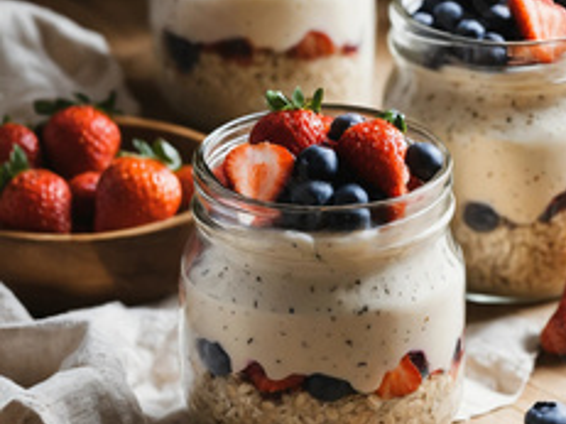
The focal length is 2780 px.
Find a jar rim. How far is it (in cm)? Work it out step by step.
Position in the image: (300, 212)
Edge pixels: (194, 177), (452, 182)
Size in the image = sqrt((452 - 194)**2 + (182 - 177)**2) = 258 px
Physical size ~ 7.6 cm
Distance = focal length * physical size / size in the image = 2780 * 7.6 / 258 = 81.9 cm
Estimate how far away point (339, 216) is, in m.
0.804
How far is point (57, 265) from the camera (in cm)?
90.9
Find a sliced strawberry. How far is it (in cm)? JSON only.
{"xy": [540, 23], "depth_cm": 90.3}
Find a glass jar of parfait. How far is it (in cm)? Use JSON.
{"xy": [324, 290], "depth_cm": 80.7}
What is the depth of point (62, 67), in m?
1.074
